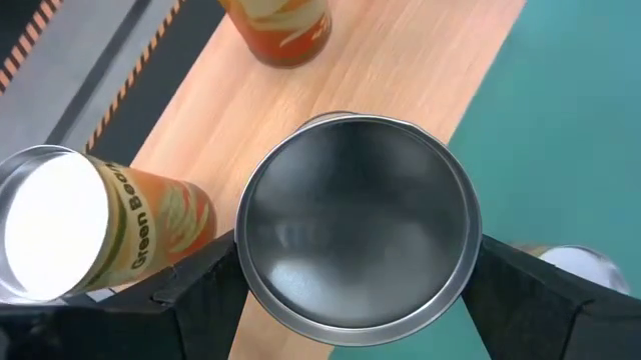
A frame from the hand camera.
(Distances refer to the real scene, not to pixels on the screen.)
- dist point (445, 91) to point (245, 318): 8.1 inches
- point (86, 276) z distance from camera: 5.2 inches
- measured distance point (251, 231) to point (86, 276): 3.6 inches
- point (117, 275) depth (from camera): 5.9 inches
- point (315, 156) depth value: 3.6 inches
